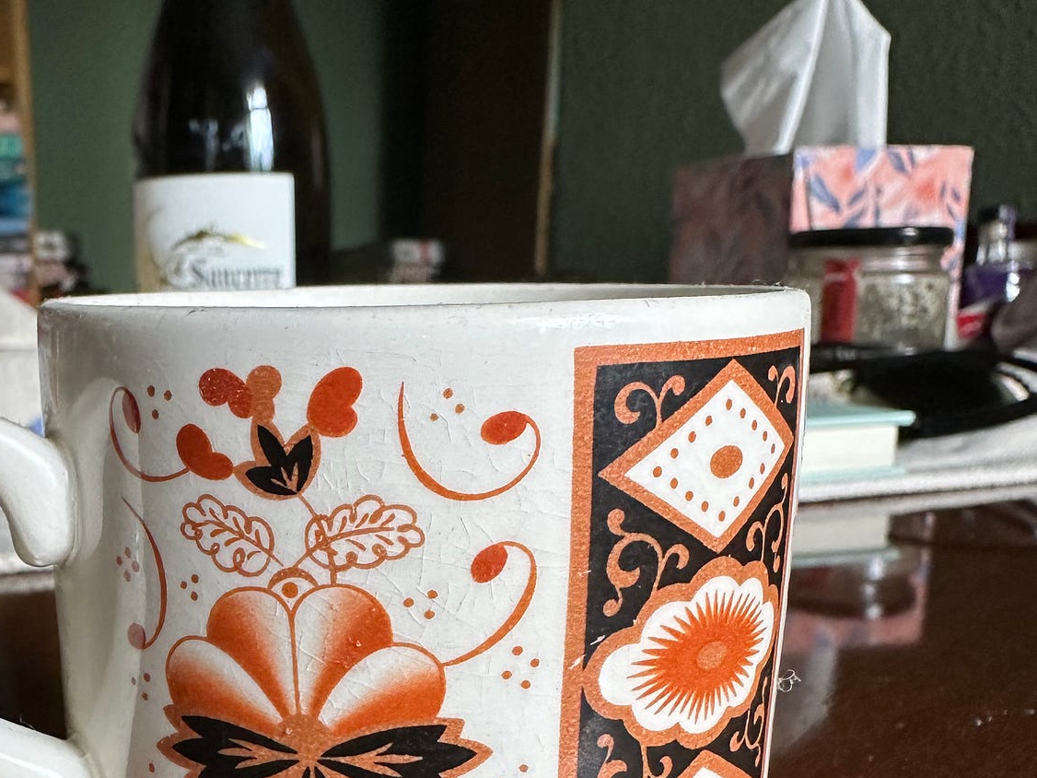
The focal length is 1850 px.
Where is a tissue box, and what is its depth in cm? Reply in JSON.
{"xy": [812, 202], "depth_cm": 72.2}
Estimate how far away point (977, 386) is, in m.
0.616
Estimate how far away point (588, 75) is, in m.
1.068
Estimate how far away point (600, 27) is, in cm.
105.6
